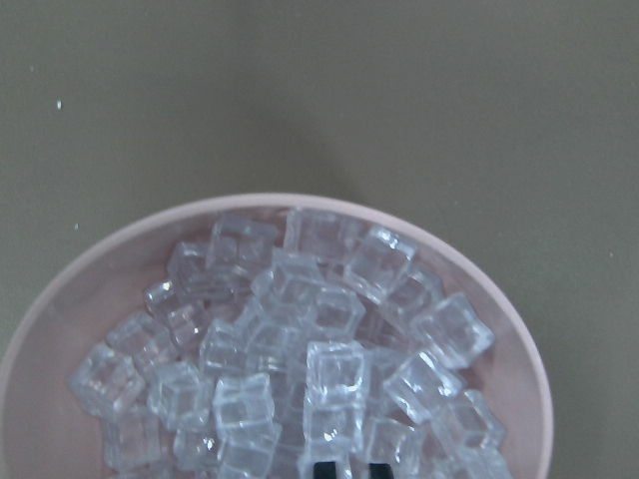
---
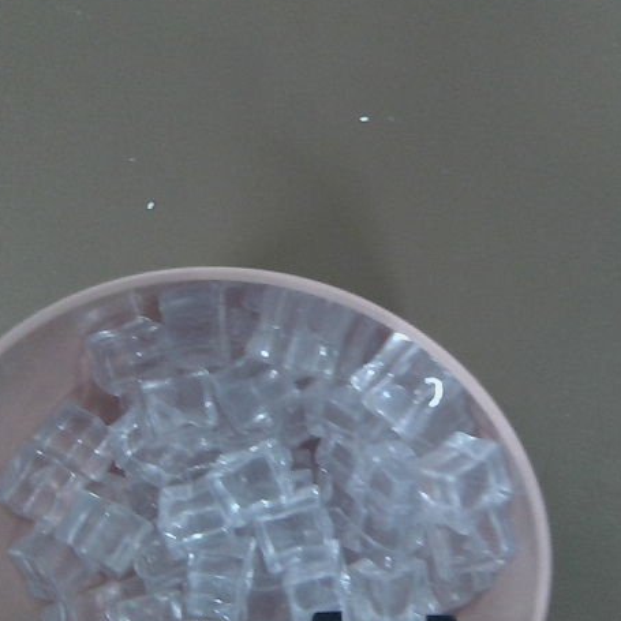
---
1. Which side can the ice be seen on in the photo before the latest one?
left
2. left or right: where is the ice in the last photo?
left
